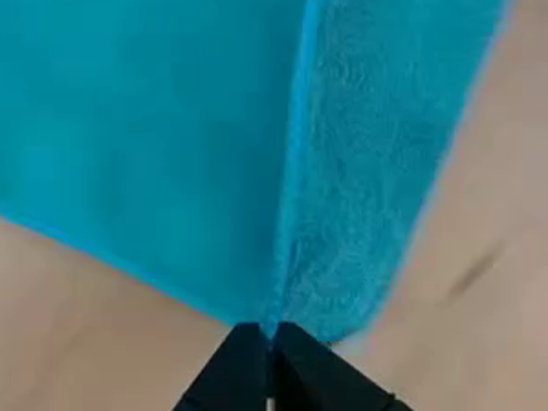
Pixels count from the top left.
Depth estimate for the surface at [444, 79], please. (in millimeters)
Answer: Approximately 222 millimeters.
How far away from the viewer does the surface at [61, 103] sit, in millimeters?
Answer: Roughly 187 millimeters from the viewpoint.
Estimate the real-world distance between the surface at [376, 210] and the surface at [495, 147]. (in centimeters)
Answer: About 5.3 centimeters, straight-line.
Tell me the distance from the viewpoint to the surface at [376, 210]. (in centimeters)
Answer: It's about 21.5 centimeters away.
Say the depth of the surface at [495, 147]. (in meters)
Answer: Somewhere near 0.230 meters.
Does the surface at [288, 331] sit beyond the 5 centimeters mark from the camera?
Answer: yes
